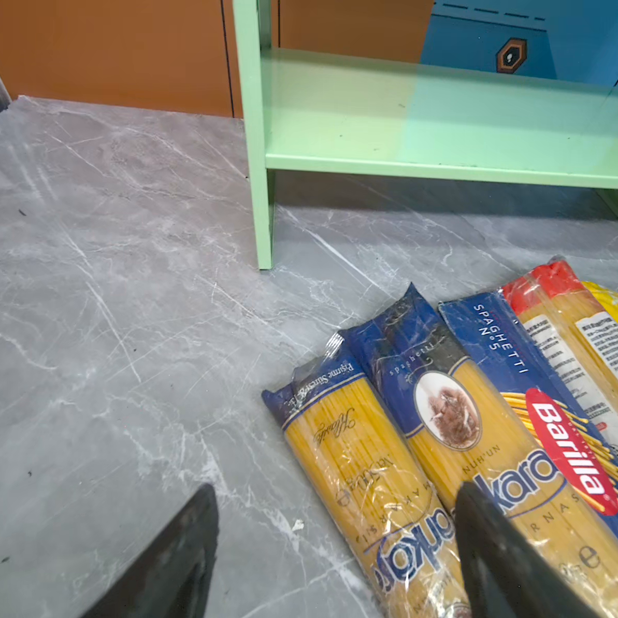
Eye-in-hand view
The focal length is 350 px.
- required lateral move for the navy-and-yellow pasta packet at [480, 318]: Right
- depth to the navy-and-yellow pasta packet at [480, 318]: 309mm
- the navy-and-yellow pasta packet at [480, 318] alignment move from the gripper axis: Right: 129mm and down: 61mm
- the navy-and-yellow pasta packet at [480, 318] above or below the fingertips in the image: Above
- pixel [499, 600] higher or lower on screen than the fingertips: Lower
